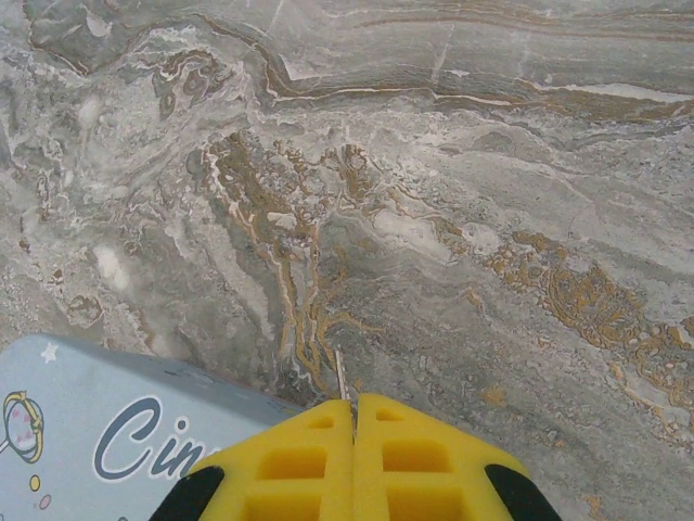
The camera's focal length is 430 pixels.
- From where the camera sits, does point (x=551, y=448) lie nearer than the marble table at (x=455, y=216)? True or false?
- True
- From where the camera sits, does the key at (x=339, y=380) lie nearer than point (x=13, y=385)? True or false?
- False
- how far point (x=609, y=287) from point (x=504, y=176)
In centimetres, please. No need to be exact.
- 6 centimetres
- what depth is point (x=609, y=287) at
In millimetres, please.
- 166 millimetres
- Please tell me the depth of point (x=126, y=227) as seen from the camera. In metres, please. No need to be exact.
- 0.23 metres
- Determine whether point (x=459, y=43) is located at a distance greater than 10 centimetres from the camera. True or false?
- True
